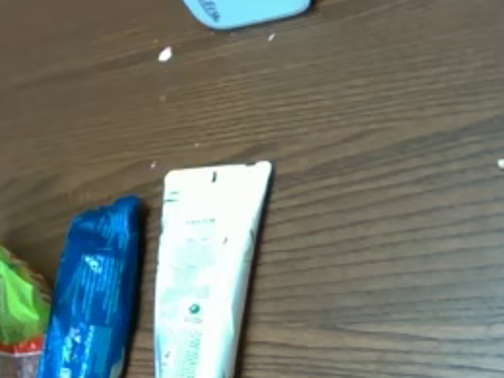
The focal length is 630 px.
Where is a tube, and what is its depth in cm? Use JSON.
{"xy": [216, 196], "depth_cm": 40.1}
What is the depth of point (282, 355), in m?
0.370
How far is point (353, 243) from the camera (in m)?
0.368
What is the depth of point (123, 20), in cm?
50.2
